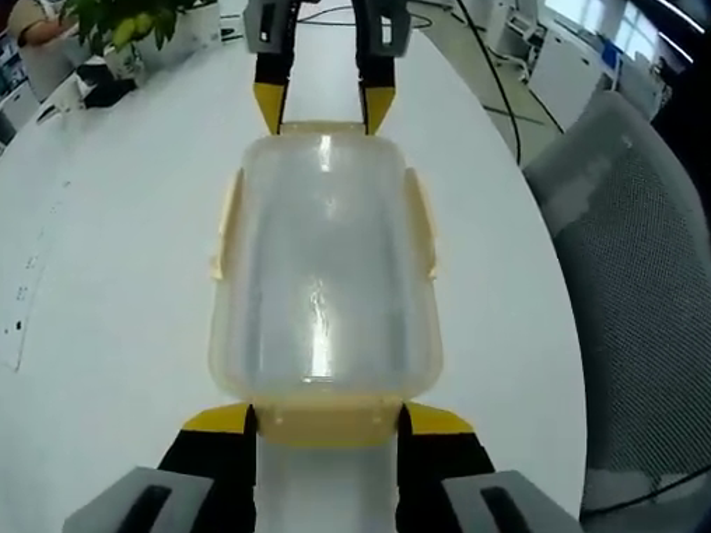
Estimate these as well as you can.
From where the picture was taken, the white table at [109, 245] is about 21.6 centimeters away.
Straight-line distance, the white table at [109, 245] to the point at [507, 297]: 37.1 centimeters.
From the camera's viewpoint, the farther of the point at [135, 167] and the point at [507, 297] is the point at [135, 167].
Of the point at [484, 340] and the point at [273, 467], the more distant from the viewpoint is the point at [484, 340].
